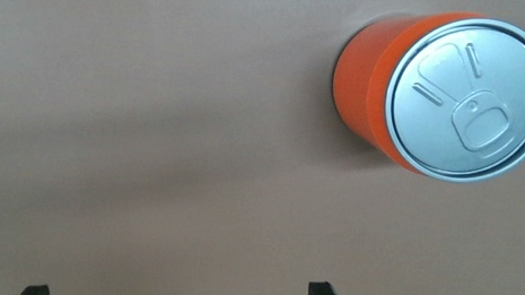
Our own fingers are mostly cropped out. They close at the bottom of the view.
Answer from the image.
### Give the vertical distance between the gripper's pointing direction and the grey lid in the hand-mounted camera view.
6.6 cm up

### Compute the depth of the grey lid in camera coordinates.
Approx. 43.0 cm

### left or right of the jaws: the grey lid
Right

